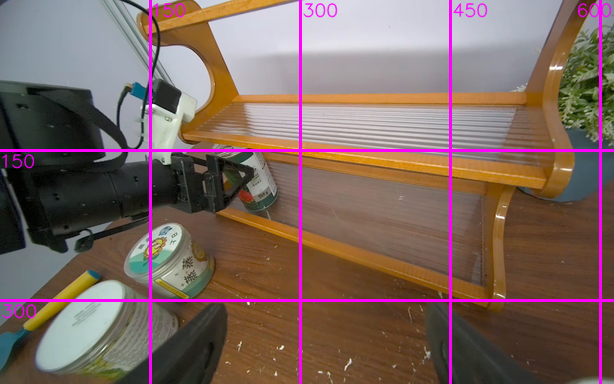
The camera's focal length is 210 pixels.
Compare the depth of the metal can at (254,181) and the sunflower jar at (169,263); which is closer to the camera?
the sunflower jar
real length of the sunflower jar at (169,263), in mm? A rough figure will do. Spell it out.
one hundred fifteen millimetres
